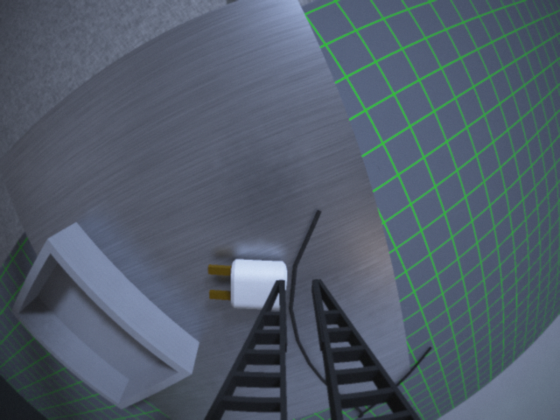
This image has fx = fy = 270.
depth of the tray seen at (93, 330)
Measure in inches. -> 8.3
depth from camera for pixel (265, 200)
Measure in inches. -> 7.6
What's the camera's distance to the plug seen at (249, 282) in inches? -> 7.2
What's the camera depth reading for pixel (339, 17) in inches? -> 6.3
which one is more distant pixel (270, 395) or pixel (437, 403) -> pixel (437, 403)
Give me the depth of pixel (369, 52). Measure in inches. -> 6.7
What is the distance between the tray seen at (93, 330) and pixel (66, 69), measured point to point in inches? -> 41.6
Next, the distance between the plug seen at (249, 282) and pixel (437, 403). Measure in inches. -> 15.5
